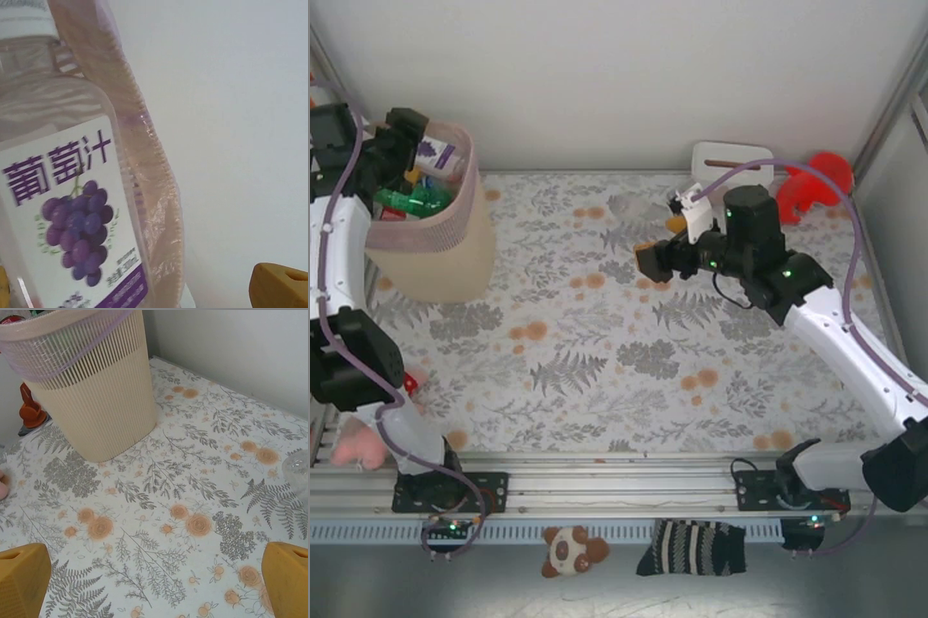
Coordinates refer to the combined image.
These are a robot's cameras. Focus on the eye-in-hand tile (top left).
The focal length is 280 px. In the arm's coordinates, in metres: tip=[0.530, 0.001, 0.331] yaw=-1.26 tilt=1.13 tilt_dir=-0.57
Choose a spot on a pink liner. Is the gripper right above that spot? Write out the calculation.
Pink liner: pixel (158, 195)
Spot straight below the gripper: (65, 271)
Offset right in the image ≈ 0.075 m
Offset up in the image ≈ 0.035 m
Image right, in the arm's axes = (cos(yaw), sin(yaw)) = (cos(-1.26), sin(-1.26)) = (0.306, -0.952)
Image up, in the arm's axes = (-sin(yaw), cos(yaw)) = (0.952, 0.306)
Move = offset right · image right + offset up · image up = 0.075 · (0.306, -0.952) + 0.035 · (0.952, 0.306) = (0.056, -0.061) m
Goal = tip + move = (0.530, 0.001) + (0.056, -0.061) = (0.586, -0.060) m
Distance to move = √(0.056² + (-0.061)²) = 0.083 m
Lined up (within 0.02 m)? 0.083 ≥ 0.02, so no
